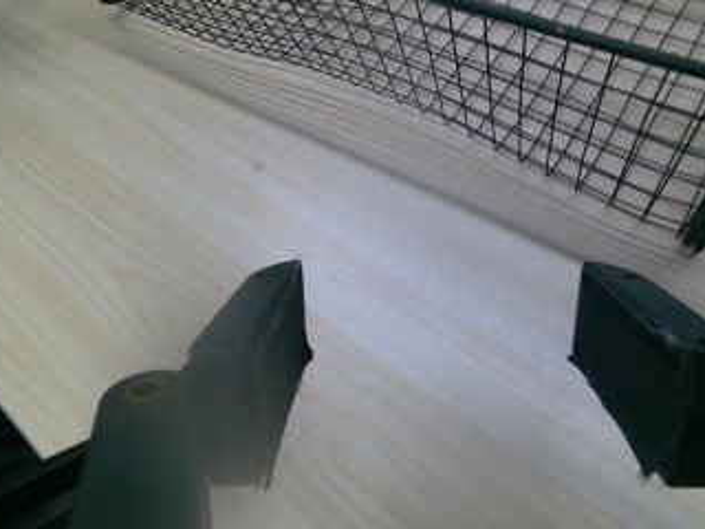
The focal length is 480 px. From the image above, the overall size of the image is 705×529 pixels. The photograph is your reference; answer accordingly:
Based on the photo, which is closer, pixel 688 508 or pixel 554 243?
pixel 688 508

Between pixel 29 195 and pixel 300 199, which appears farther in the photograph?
pixel 29 195

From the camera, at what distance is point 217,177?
241 millimetres

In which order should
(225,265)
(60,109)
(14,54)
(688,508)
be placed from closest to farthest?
(688,508), (225,265), (60,109), (14,54)

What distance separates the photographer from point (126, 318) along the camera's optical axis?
0.724 ft

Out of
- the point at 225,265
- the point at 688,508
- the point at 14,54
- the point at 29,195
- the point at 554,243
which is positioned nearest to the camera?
the point at 688,508

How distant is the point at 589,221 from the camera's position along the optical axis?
0.177 m

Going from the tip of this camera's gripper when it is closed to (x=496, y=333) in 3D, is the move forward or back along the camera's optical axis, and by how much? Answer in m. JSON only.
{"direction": "forward", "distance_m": 0.059}

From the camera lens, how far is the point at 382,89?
0.235 m

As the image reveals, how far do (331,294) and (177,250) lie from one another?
8.1cm

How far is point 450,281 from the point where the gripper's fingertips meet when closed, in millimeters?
75

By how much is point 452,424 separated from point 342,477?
1.66 inches

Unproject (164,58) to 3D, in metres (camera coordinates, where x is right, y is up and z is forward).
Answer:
(-0.111, 0.122, 0.294)

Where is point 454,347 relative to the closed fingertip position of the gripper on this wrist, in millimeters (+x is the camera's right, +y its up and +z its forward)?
(18, -24, 62)

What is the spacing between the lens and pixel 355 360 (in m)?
0.182

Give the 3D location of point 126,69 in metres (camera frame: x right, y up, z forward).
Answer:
(-0.134, 0.117, 0.299)

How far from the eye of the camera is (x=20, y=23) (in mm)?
356

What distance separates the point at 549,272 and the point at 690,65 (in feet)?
0.282

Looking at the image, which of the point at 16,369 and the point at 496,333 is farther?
the point at 16,369

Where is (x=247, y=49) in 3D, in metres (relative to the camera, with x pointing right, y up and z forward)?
(-0.058, 0.120, 0.274)

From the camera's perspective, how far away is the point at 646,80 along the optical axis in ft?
0.633

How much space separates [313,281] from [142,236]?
94 mm

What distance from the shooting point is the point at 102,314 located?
0.740ft

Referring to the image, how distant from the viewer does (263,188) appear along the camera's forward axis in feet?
0.754

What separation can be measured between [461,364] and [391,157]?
99 millimetres

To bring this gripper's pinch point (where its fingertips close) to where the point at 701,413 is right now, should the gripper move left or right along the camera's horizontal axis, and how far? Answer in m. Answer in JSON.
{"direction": "right", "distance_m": 0.030}

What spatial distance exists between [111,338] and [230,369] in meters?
0.172
